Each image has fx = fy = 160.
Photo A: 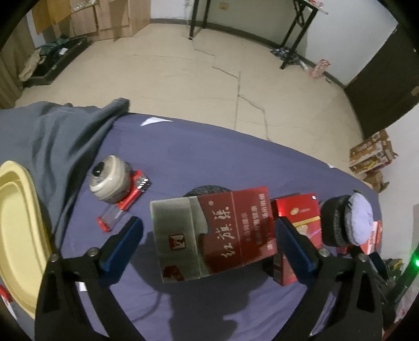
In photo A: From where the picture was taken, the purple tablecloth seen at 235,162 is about 0.19 m away.
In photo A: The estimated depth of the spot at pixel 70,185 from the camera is 0.14 m.
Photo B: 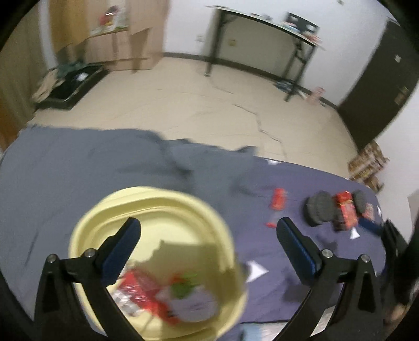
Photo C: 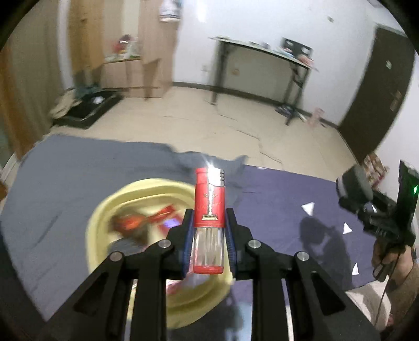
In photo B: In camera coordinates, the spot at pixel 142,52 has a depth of 1.11 m.
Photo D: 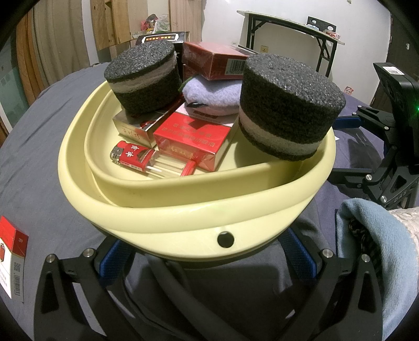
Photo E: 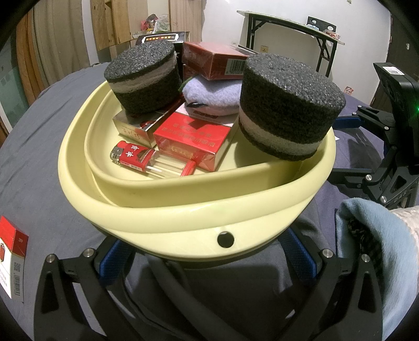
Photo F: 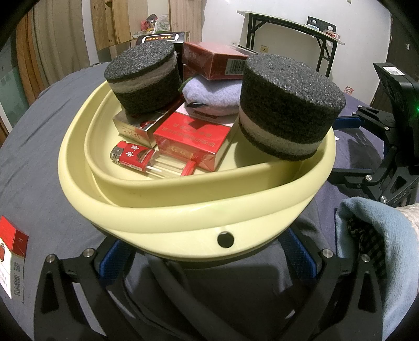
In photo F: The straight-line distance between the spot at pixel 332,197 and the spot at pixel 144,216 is 0.16 m.
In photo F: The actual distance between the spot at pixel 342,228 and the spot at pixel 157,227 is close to 0.14 m.
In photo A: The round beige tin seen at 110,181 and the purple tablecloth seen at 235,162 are 0.14 m apart.
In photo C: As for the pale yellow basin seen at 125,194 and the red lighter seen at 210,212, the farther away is the pale yellow basin.
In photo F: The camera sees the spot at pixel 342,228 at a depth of 0.10 m.
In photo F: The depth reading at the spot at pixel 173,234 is 0.06 m.
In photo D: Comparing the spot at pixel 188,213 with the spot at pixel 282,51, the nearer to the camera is the spot at pixel 188,213.
